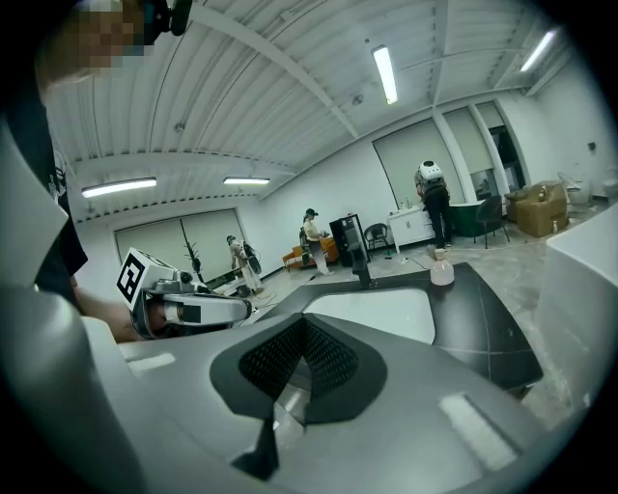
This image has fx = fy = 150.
Q: In terms of distance to the camera, which is greater: the spot at (403, 254) or the spot at (304, 191)?
A: the spot at (304, 191)
Q: Depth of the spot at (435, 205) from the viewer? Measure in m.
A: 1.91 m
Q: Tell me how far into the scene the spot at (396, 252) sits, measured from the camera. Measure in m.
A: 2.73 m
